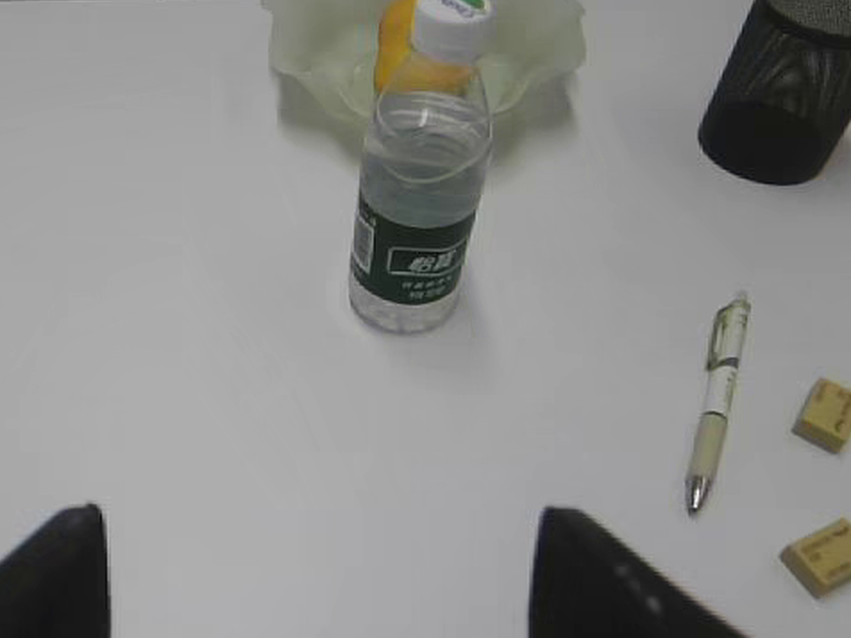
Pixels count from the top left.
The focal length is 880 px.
If you cropped inward from the left edge of this photo, which would be cut off first, the yellow eraser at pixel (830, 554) or the bottle at pixel (426, 156)?
[1] the yellow eraser
[2] the bottle
-> 2
Suppose the gripper grabbed at its current spot and missed the yellow eraser; from the camera's view, was the miss to the right or left of the yellow eraser?
[1] left
[2] right
-> 1
Swiping the bottle at pixel (426, 156) away from the gripper: right or left, from the camera's view?
[1] left
[2] right
-> 2
